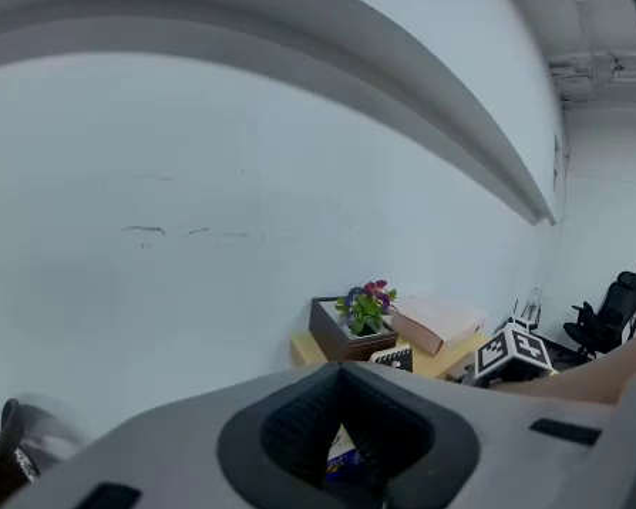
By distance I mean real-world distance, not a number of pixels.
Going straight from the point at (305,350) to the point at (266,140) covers 19 inches.
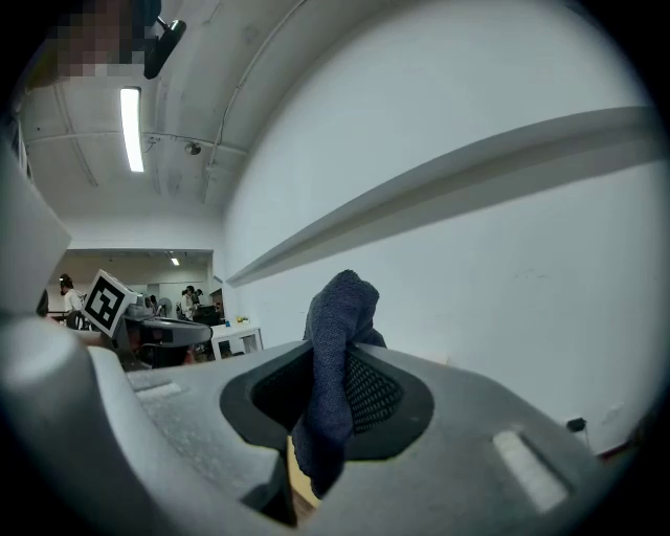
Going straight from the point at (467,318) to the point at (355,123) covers 36 inches.
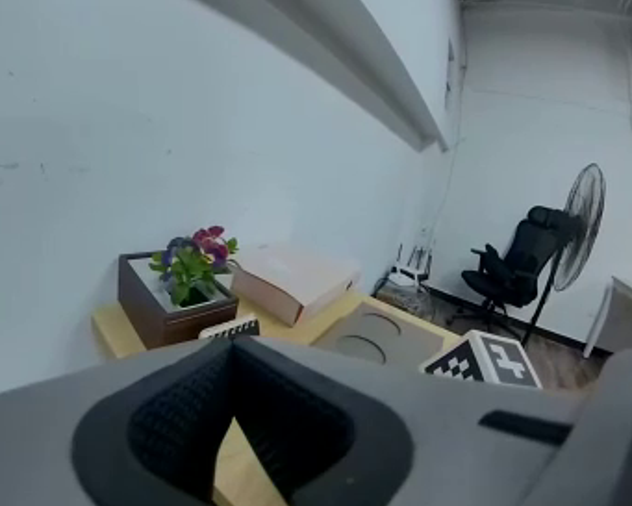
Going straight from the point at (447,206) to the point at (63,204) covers 119 inches.
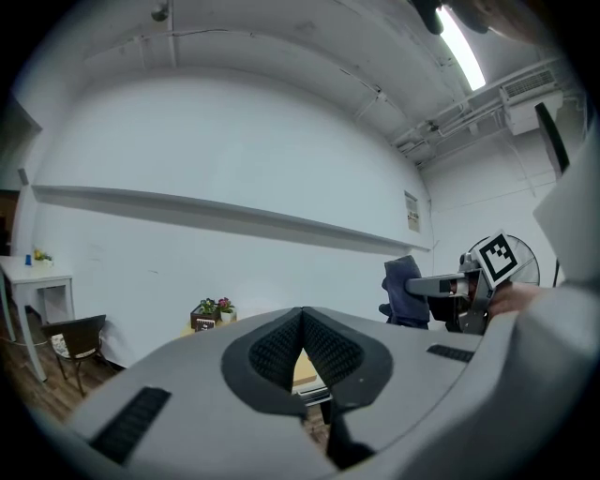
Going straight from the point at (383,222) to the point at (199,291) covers 67 inches.
